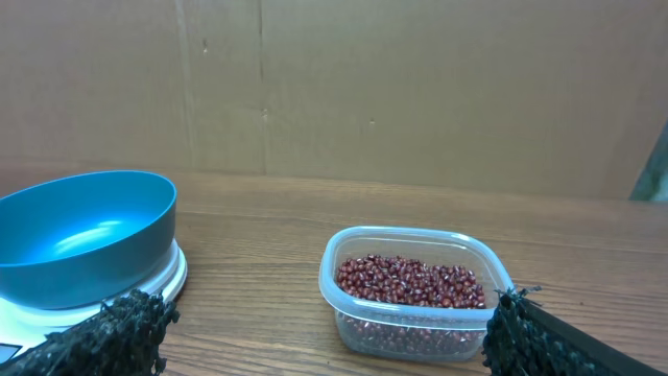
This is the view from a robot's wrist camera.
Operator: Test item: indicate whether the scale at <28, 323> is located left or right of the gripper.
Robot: Left.
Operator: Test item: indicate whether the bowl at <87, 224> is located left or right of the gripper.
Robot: Left.
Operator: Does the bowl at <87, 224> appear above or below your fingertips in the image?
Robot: Above.
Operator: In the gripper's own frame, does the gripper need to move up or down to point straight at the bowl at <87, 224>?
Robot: Down.
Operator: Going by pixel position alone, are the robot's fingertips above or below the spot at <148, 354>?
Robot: Above.
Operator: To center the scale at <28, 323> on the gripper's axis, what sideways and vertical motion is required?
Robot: Left by 24.9 centimetres, down by 14.6 centimetres.
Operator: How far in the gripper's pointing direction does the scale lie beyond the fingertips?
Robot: ~13.1 centimetres.
